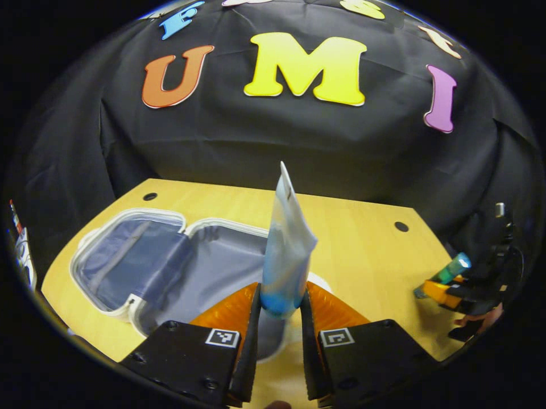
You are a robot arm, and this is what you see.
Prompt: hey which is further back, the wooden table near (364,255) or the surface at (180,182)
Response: Depth comparison of the wooden table near (364,255) and the surface at (180,182): the farther is the surface at (180,182).

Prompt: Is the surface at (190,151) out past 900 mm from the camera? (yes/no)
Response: No.

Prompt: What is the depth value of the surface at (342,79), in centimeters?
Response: The surface at (342,79) has a depth from the camera of 35.2 cm.

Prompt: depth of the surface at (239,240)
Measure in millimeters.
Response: The surface at (239,240) is at a depth of 347 mm.

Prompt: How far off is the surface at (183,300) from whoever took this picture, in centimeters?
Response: The surface at (183,300) lies at roughly 22.5 cm from the camera.

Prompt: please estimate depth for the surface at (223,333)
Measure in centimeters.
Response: Along the camera's viewing axis, the surface at (223,333) is 6.2 cm out.

